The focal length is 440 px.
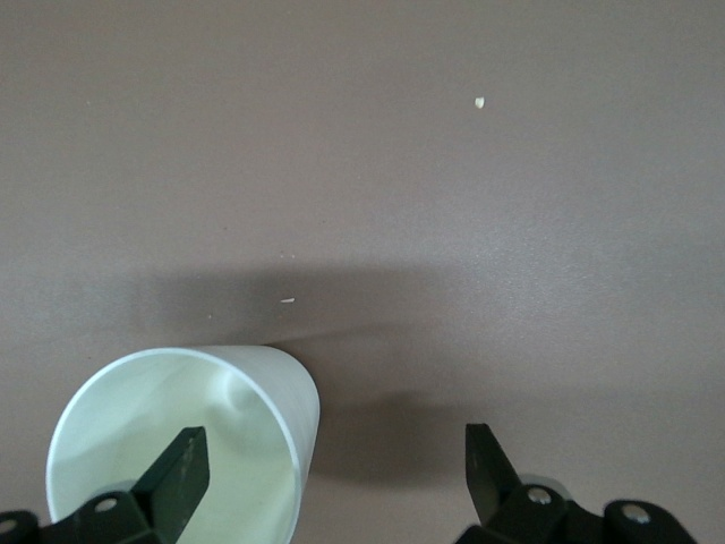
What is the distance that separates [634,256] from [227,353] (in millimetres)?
173

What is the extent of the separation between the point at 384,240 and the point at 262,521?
0.12 m

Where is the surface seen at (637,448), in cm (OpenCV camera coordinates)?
(11.7, 7.5, 18.7)

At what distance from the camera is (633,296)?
18.9 centimetres

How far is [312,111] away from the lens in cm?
20.5

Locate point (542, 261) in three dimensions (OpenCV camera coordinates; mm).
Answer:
(78, -6, 193)

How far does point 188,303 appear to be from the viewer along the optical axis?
0.680 ft

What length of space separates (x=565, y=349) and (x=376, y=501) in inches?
4.25

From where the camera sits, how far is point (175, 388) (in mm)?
182

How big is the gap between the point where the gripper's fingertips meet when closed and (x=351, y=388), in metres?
0.04

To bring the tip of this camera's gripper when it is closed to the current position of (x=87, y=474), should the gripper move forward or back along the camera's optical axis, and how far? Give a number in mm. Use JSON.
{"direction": "back", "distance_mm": 24}

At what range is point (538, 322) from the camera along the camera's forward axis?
7.58 inches

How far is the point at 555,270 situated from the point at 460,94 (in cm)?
9.0

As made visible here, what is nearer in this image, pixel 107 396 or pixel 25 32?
pixel 107 396

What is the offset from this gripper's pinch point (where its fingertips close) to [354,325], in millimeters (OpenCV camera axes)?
(6, -36, 36)

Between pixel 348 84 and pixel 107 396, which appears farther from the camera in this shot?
pixel 348 84

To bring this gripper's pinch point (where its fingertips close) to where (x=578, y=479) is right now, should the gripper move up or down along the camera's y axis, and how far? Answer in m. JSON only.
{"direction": "down", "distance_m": 0.030}

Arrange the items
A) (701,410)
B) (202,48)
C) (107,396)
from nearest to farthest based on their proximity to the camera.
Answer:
(107,396)
(701,410)
(202,48)

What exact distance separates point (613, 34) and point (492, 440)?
7.24 inches

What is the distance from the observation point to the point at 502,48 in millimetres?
198

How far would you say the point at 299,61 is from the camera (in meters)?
0.21

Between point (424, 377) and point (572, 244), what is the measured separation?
0.290 ft

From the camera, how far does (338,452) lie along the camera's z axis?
19.9cm

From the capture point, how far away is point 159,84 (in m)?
0.21

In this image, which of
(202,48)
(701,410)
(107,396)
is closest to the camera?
(107,396)

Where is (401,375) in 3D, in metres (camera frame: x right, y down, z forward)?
(0.016, 0.046, 0.197)

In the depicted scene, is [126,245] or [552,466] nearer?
[552,466]
